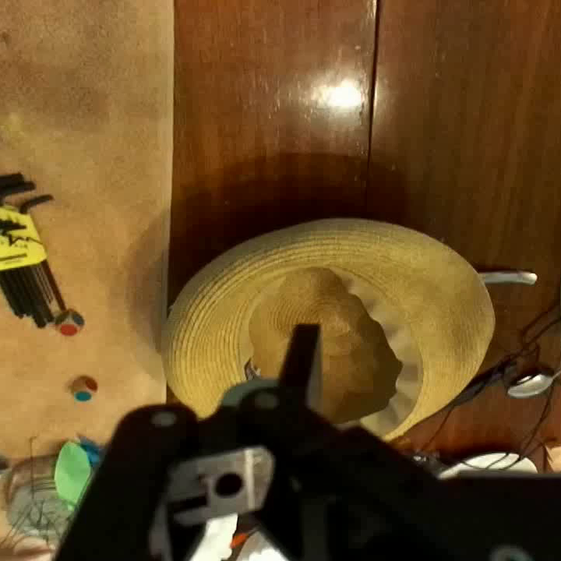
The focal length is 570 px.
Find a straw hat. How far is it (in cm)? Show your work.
Pixel: (439, 289)
Opposite edges: (174, 302), (490, 344)
Size in the image = sqrt((490 - 174)**2 + (344 - 302)**2) = 319 px
Actual size ~ 30.9 cm
Distance = focal length * actual size / size in the image = 570 * 30.9 / 319 = 55.2 cm
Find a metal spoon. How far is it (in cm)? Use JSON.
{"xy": [531, 386], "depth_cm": 81.7}
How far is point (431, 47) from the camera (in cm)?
51.8
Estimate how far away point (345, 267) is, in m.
0.518
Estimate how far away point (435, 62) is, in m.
0.526
